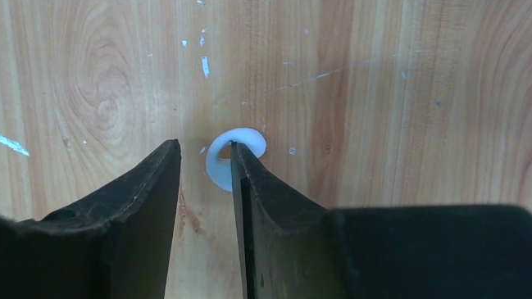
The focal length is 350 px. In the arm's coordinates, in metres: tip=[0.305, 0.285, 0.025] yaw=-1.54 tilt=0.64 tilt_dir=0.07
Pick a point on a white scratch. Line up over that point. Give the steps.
White scratch: at (1, 138)
Where the gripper would land: (209, 141)
Gap right in the image ≈ -0.101 m
Gap up in the image ≈ 0.000 m
Image right, in the arm's axes = (cos(yaw), sin(yaw)) = (cos(-1.54), sin(-1.54)) = (0.031, -1.000)
Image up, in the arm's axes = (-sin(yaw), cos(yaw)) = (1.000, 0.031)
Move = gap right * image right + gap up * image up = -0.101 * (0.031, -1.000) + 0.000 * (1.000, 0.031) = (-0.003, 0.101) m
New position = tip + move = (0.305, 0.285) + (-0.003, 0.101) = (0.302, 0.386) m
Length of the move = sqrt((-0.003)^2 + 0.101^2) = 0.101 m
Already lined up (within 0.02 m)? 0.101 >= 0.02, so no
